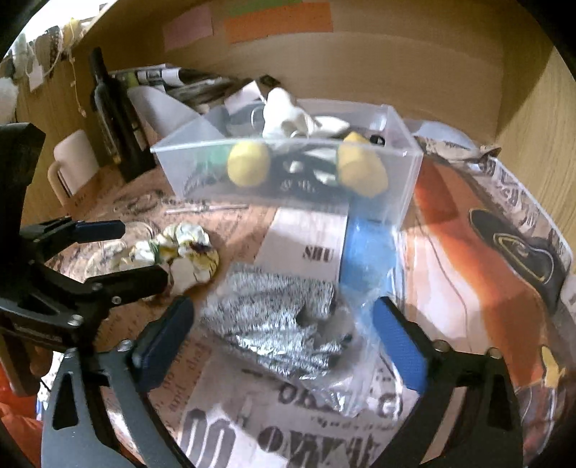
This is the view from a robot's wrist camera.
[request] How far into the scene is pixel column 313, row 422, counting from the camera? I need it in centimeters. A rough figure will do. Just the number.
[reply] 8
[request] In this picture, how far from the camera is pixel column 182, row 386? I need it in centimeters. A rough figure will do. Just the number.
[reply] 10
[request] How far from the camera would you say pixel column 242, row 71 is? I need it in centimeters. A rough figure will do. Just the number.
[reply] 35
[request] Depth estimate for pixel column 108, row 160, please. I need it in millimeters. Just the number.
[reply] 329
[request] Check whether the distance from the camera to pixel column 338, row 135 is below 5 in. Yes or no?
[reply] No
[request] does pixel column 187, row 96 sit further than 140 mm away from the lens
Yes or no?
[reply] Yes
